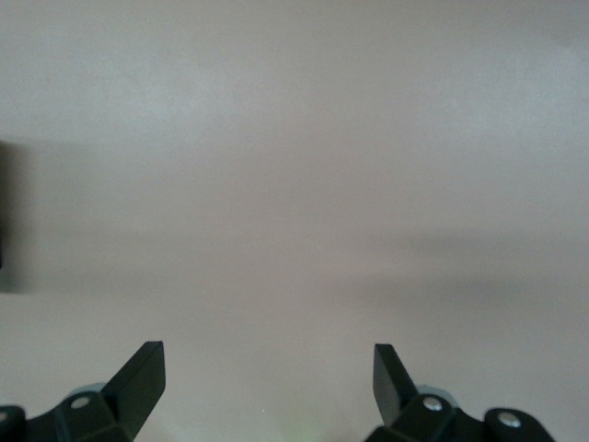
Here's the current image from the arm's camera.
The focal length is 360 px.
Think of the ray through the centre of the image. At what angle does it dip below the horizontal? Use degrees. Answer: 78
